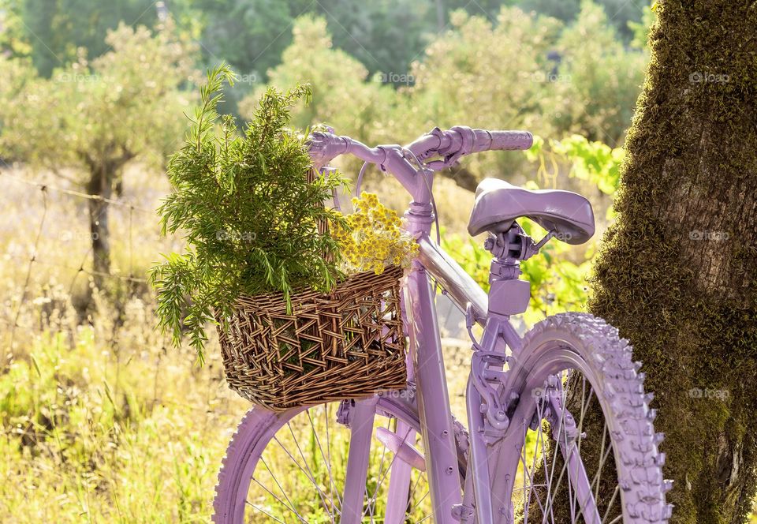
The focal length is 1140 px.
From the camera, how far is the bicycle saddle? 1.86 metres
Find the distance between the wicker basket and the camera. 1.91 metres
does the green rosemary plant sit further than 0.87 metres away from the lens
Reply YES or NO. YES
In this picture, how far from the camera is the bicycle handlebar near column 419, row 151? 2.13 metres
depth check: the spot at column 536, row 362 vs the handlebar grip near column 501, row 140, which is farther The handlebar grip near column 501, row 140
How much distance lies between the green rosemary plant near column 242, row 214 and the wicker basket near column 318, row 344, point to point? 0.25 metres
